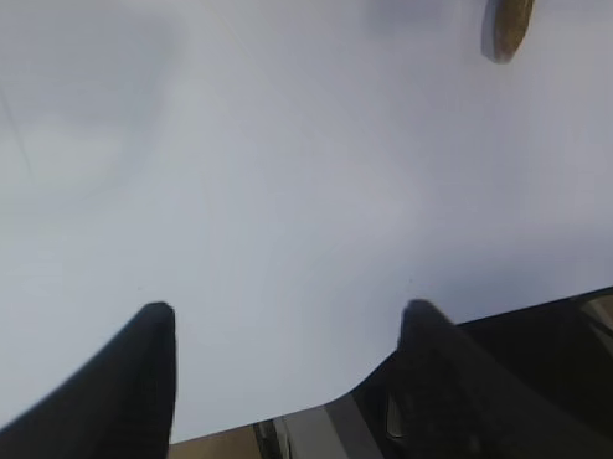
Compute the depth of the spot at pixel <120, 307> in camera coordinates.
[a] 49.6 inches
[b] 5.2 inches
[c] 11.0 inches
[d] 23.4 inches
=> c
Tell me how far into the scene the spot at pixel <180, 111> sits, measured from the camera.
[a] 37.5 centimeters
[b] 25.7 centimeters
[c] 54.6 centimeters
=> b
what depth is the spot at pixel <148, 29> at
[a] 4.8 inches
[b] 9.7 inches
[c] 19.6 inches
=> b
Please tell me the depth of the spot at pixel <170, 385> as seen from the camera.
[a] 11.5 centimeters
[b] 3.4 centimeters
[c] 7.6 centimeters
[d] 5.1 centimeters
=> a
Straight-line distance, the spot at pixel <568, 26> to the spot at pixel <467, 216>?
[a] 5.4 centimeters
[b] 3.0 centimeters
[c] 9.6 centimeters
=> c
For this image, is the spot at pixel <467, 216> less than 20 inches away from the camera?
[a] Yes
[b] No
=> a
